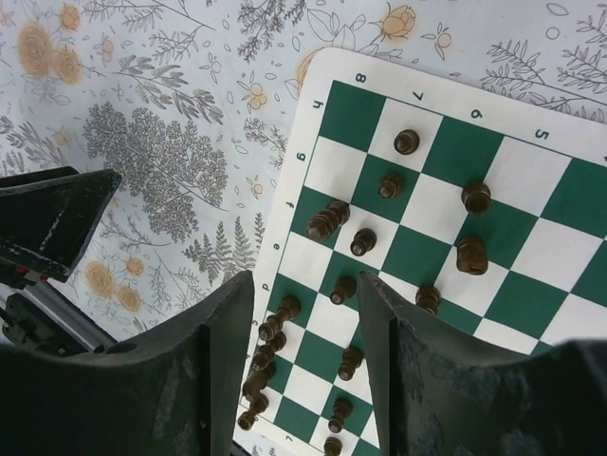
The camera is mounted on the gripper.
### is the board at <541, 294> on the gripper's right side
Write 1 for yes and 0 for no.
1

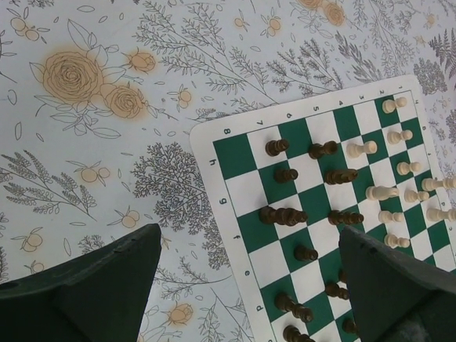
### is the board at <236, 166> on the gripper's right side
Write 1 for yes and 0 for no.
0

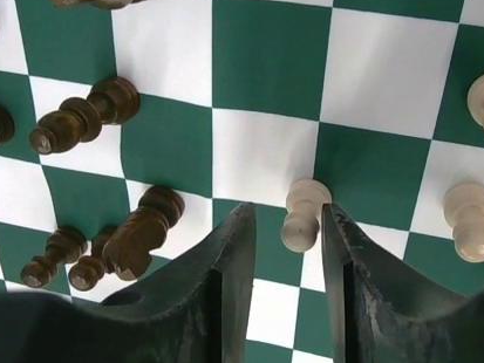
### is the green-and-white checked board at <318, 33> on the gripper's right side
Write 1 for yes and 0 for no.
1

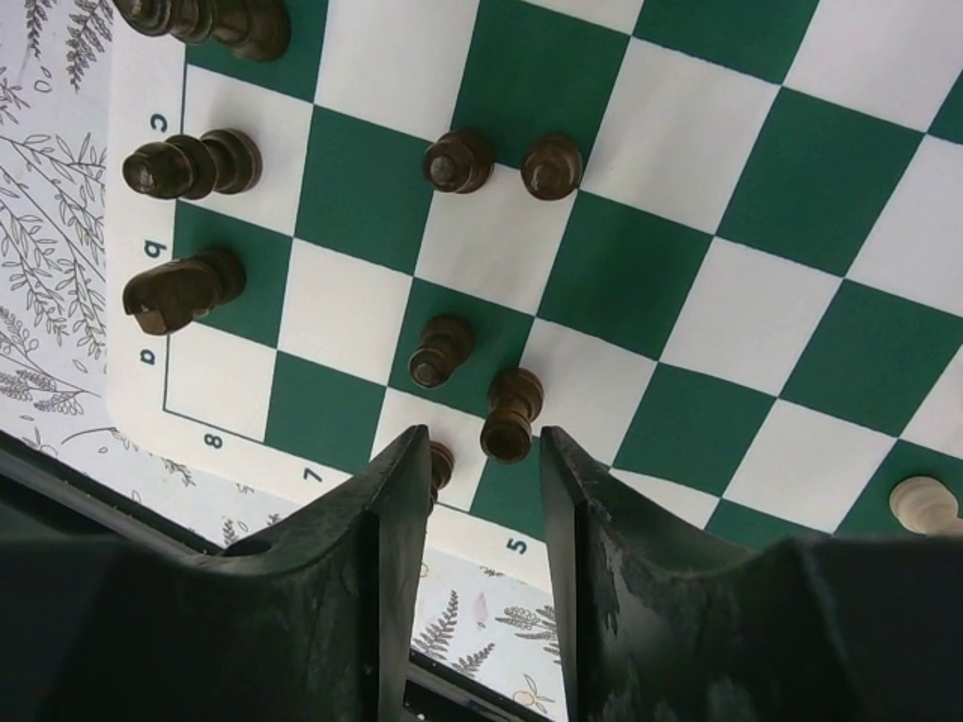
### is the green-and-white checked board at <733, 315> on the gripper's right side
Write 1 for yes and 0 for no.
1

